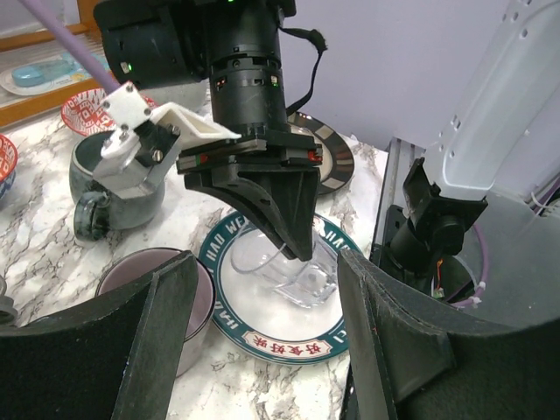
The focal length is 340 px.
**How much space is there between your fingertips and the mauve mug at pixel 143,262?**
The gap is 179 mm.

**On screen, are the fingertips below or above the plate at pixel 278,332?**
In the camera image, the fingertips are above the plate at pixel 278,332.

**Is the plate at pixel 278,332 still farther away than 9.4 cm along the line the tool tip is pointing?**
No.

